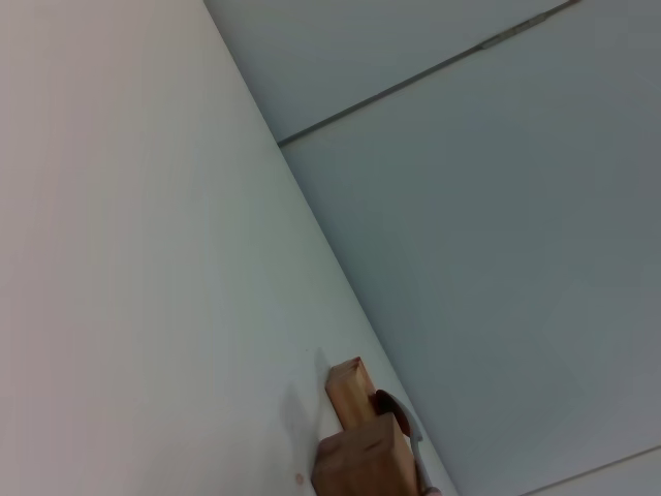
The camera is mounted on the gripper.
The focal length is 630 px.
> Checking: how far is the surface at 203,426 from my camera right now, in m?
Roughly 0.146 metres.
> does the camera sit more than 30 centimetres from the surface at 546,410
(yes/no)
Yes.
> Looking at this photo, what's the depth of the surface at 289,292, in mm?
Roughly 287 millimetres.
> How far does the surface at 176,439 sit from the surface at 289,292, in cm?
Roughly 15.7 centimetres.
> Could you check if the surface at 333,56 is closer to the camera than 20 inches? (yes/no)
Yes.
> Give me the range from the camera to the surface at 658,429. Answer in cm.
Roughly 56.8 centimetres.
